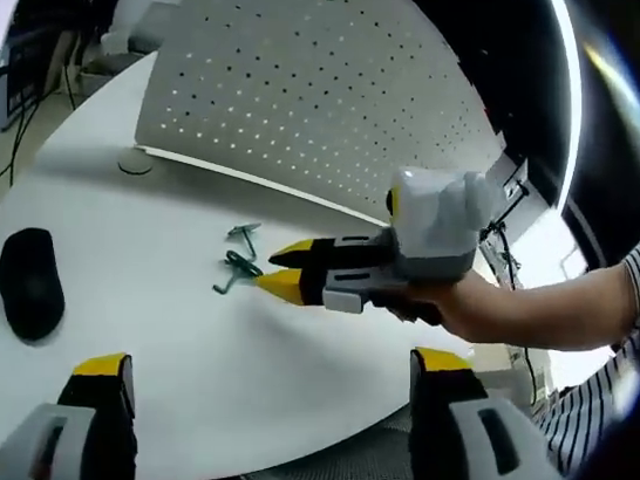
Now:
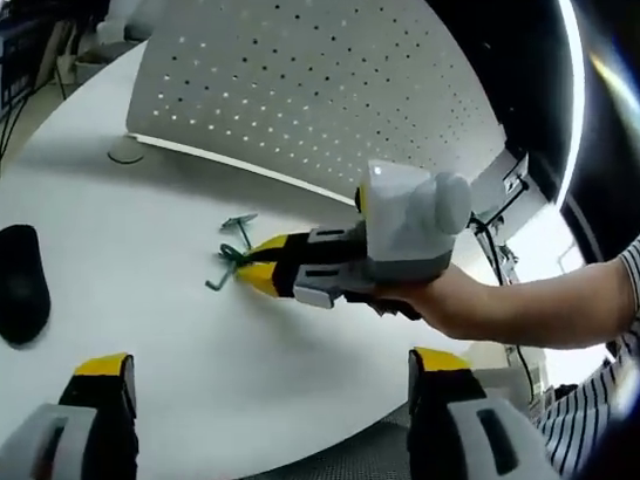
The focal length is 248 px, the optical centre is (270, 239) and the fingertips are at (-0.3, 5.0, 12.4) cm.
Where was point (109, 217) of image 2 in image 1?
[121, 224]
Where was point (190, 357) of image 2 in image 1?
[198, 358]
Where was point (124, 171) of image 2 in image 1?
[134, 181]
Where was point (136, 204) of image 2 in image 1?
[146, 213]
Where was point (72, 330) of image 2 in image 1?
[84, 330]
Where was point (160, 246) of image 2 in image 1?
[169, 253]
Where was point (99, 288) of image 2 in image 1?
[110, 292]
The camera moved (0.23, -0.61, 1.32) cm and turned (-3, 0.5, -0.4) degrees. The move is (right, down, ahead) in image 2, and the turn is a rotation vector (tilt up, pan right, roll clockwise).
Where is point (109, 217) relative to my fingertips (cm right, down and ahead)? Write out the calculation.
Same point in image 1: (121, 224)
Lens distortion: too large to triangulate
Depth ≈ 20.9 cm
Right of the camera ≈ -16.0 cm
Down from the camera ≈ -2.2 cm
Offset = (right, down, depth) - fingertips = (-16.0, -2.2, 20.9) - (-0.3, 5.0, 12.4) = (-15.7, -7.2, 8.5) cm
Between the fingers? no
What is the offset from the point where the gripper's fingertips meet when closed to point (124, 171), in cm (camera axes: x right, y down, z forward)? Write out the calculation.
Same point in image 1: (134, 181)
Lens distortion: too large to triangulate
Depth ≈ 25.0 cm
Right of the camera ≈ -17.3 cm
Down from the camera ≈ -8.0 cm
Offset = (right, down, depth) - fingertips = (-17.3, -8.0, 25.0) - (-0.3, 5.0, 12.4) = (-17.0, -13.0, 12.6) cm
Between the fingers? no
